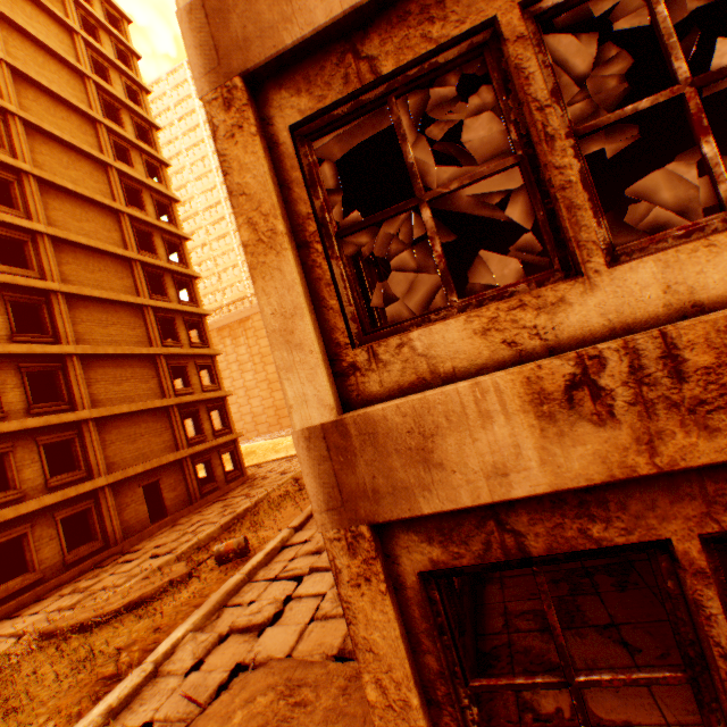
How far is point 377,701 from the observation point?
2.22 metres

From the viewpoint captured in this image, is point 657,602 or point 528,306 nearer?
point 528,306

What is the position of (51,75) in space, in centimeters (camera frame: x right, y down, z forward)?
(-1759, -1624, 2050)

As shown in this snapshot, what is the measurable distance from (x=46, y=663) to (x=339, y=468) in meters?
9.33

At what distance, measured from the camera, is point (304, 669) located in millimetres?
4367

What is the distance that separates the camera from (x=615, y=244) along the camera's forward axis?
30.6ft

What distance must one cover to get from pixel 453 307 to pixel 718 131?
758 cm

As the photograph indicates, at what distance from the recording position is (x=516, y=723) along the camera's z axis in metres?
3.19

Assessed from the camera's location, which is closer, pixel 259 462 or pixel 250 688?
pixel 250 688

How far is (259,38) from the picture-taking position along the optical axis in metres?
2.35

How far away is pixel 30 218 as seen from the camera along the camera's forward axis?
17.1 metres

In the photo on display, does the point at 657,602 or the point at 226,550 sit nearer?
the point at 657,602

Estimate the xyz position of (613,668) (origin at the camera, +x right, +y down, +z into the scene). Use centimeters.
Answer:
(236, 287, 342)

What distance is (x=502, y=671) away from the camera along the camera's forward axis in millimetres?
3727

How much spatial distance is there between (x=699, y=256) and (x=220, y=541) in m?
15.3

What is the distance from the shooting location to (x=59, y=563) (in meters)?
14.3

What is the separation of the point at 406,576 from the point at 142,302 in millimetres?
23722

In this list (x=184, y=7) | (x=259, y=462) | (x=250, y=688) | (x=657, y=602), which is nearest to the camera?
(x=184, y=7)

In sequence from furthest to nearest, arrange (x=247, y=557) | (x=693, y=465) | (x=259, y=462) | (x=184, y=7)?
(x=259, y=462) > (x=247, y=557) > (x=184, y=7) > (x=693, y=465)

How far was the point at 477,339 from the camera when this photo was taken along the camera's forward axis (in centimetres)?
213

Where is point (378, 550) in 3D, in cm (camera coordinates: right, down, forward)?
(10, 116, 226)

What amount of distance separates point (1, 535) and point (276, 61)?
1803 centimetres

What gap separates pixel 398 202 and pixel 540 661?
19.1 feet
